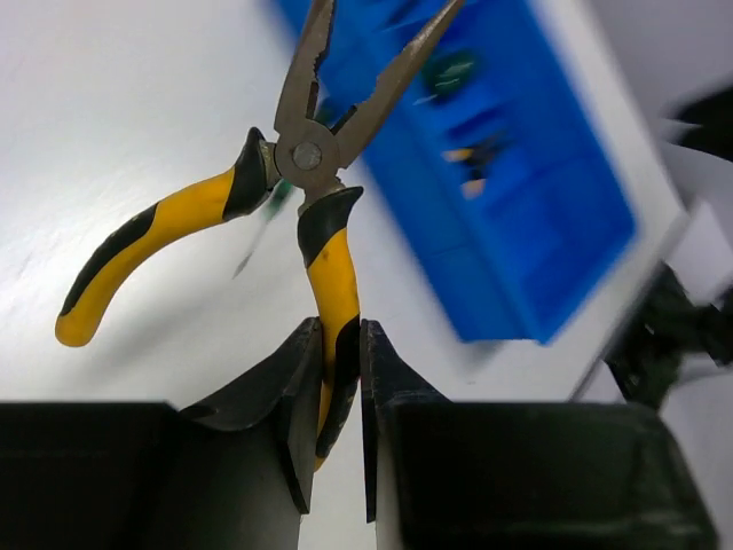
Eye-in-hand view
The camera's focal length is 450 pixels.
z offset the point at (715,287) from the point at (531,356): 23 cm
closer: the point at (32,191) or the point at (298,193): the point at (32,191)
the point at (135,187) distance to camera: 27 cm
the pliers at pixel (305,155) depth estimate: 13 cm
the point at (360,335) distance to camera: 13 cm
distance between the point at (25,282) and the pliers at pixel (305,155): 19 cm
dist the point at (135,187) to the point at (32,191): 5 cm
